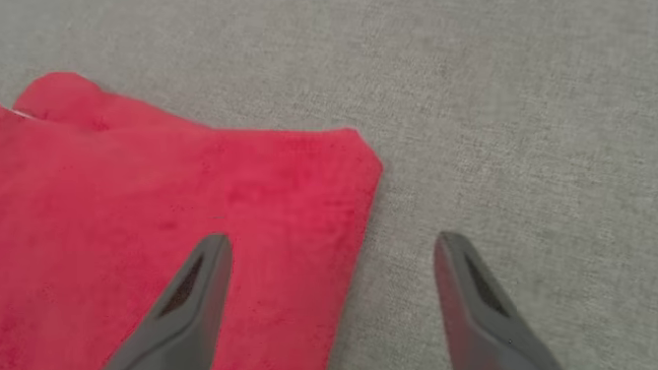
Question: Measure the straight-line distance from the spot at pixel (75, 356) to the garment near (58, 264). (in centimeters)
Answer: It's about 3.1 cm.

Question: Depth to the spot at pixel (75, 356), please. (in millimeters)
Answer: Roughly 162 mm.

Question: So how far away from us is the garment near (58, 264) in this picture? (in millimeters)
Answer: Depth: 170 mm.

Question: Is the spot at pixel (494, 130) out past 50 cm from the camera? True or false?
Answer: false

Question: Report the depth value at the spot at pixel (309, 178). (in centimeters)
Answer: I'd say 18.2 cm.

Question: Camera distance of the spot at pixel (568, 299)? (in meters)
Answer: Somewhere near 0.172 m.

